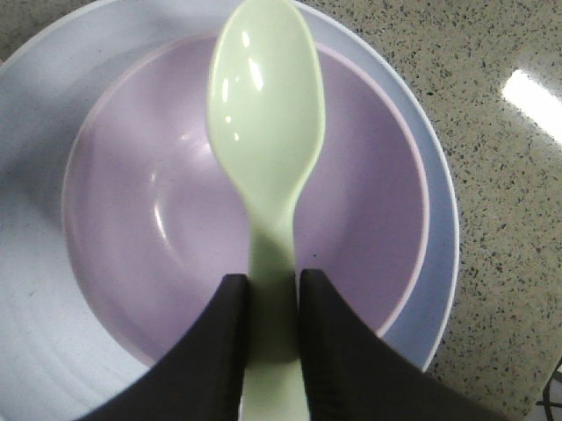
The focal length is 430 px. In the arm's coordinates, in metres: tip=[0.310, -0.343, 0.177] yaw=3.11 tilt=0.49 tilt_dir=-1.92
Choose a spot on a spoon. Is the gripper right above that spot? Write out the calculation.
Spoon: at (266, 111)
Where the gripper would land: (271, 299)
Gap right in the image ≈ -0.004 m
Gap up in the image ≈ 0.051 m
Image right, in the arm's axes = (cos(yaw), sin(yaw)) = (cos(3.11), sin(3.11)) = (-1.000, 0.032)
Image up, in the arm's axes = (-sin(yaw), cos(yaw)) = (-0.032, -1.000)
Move = gap right × image right + gap up × image up = -0.004 × (-1.000, 0.032) + 0.051 × (-0.032, -1.000) = (0.002, -0.051) m
Goal = tip + move = (0.310, -0.343) + (0.002, -0.051) = (0.312, -0.394) m
Length of the move = √(0.002² + (-0.051)²) = 0.051 m
Lined up (within 0.02 m)? 0.051 ≥ 0.02, so no
